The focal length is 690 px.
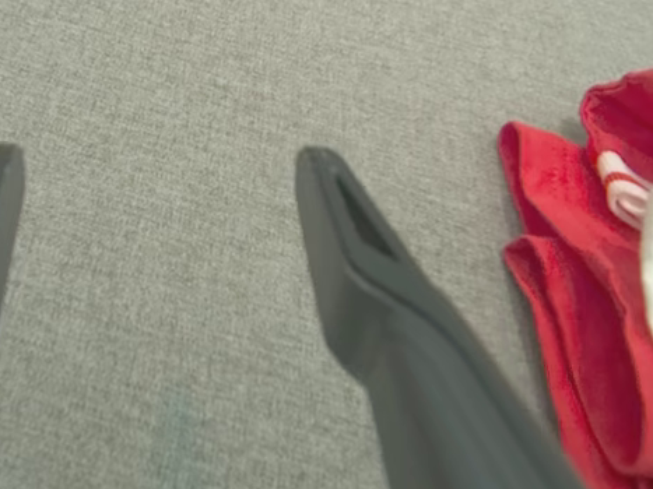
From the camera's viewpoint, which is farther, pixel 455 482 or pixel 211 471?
pixel 211 471

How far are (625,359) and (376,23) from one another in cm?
12.8

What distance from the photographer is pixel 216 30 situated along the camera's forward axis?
21.0 centimetres

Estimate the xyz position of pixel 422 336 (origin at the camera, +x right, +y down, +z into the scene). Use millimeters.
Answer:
(10, 9, 78)

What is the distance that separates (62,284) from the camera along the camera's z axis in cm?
15.0

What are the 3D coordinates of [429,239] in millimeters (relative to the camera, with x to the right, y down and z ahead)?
(27, -3, 199)

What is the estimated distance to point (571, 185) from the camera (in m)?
0.215

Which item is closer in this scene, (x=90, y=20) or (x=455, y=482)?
(x=455, y=482)

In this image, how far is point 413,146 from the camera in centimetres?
21.5

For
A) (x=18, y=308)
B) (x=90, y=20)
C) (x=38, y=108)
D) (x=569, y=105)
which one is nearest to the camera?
(x=18, y=308)

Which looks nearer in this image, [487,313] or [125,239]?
[125,239]

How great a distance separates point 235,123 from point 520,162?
8.4 cm

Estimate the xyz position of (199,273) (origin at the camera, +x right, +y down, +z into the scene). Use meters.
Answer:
(-0.030, 0.007, 0.166)

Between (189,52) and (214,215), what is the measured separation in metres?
0.058

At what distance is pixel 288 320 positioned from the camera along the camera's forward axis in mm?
170

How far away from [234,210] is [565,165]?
100 mm

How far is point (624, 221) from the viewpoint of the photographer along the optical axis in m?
0.206

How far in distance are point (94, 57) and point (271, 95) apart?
55 mm

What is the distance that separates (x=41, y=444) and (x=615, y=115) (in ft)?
0.615

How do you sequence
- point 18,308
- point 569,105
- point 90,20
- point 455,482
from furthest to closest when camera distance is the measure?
point 569,105 > point 90,20 > point 18,308 > point 455,482

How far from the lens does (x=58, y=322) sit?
14.7 cm

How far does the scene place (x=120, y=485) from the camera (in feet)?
0.459

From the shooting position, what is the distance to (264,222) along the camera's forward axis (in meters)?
0.180
